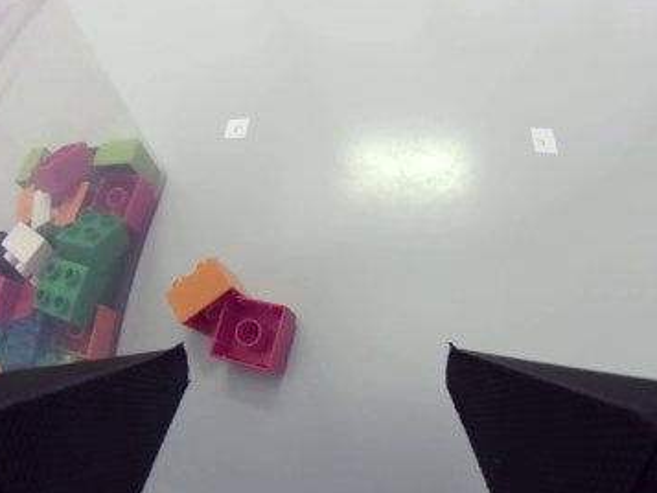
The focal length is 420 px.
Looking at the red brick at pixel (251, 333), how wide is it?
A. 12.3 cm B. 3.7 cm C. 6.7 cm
B.
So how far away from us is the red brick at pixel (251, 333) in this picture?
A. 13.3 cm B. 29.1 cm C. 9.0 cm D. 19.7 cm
D.
